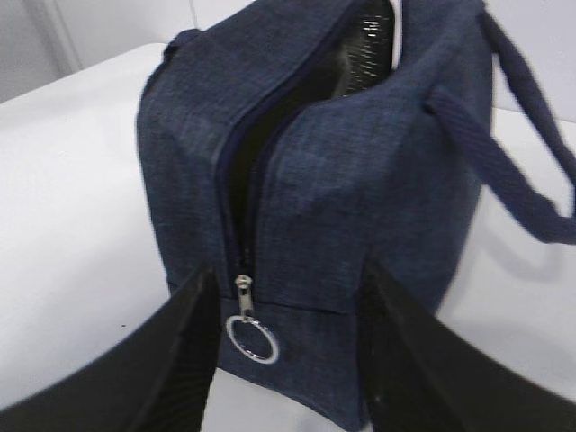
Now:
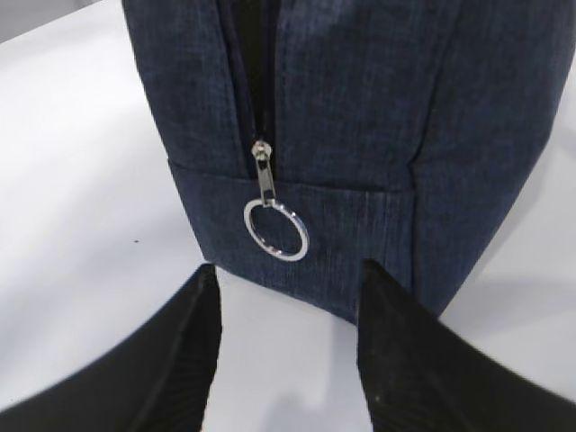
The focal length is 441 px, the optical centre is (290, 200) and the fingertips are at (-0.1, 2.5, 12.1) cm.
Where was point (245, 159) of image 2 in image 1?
[230, 285]
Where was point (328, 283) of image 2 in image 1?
[293, 379]
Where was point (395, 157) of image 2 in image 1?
[343, 293]
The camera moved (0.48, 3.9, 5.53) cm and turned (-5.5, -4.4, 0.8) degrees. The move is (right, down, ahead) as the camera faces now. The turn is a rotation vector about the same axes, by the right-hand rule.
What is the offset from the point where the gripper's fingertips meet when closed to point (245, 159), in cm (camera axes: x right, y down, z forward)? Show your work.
Match in image 1: (230, 285)
Lens distortion: small
With the camera's turn undone = (230, 285) rotated by (5.5, 4.4, -0.8) degrees = (266, 242)
Shift in y = 242 - 159 = 83 px
Pixels from centre = 242 - 200 = 42 px
Depth = (focal length · move down - pixels from centre · move ahead) / shift = (441 · 3.9 - 42 · 5.53) / 83 = (1719.9 - 232.26) / 83 = 1487.64 / 83 = 17.9 cm
Right of the camera = (x - centre x) · depth / focal length = (245 - 290) · 17.9 / 441 = -1.8 cm
Down from the camera = (y - centre y) · depth / focal length = (159 - 200) · 17.9 / 441 = -1.7 cm
Offset = (right, down, depth) - fingertips = (-1.8, -1.7, 17.9) - (-0.1, 2.5, 12.1) = (-1.7, -4.2, 5.8) cm
Between the fingers? no
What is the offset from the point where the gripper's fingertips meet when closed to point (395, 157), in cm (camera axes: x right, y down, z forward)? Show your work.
Match in image 1: (343, 293)
Lens distortion: small
With the camera's turn undone = (343, 293) rotated by (5.5, 4.4, -0.8) degrees = (378, 249)
Shift in y = 249 - 157 = 92 px
Pixels from centre = 249 - 200 = 49 px
Depth = (focal length · move down - pixels from centre · move ahead) / shift = (441 · 3.9 - 49 · 5.53) / 92 = (1719.9 - 270.97) / 92 = 1448.93 / 92 = 15.7 cm
Right of the camera = (x - centre x) · depth / focal length = (395 - 290) · 15.7 / 441 = 3.7 cm
Down from the camera = (y - centre y) · depth / focal length = (157 - 200) · 15.7 / 441 = -1.5 cm
Offset = (right, down, depth) - fingertips = (3.7, -1.5, 15.7) - (-0.1, 2.5, 12.1) = (3.8, -4.0, 3.6) cm
Between the fingers? no
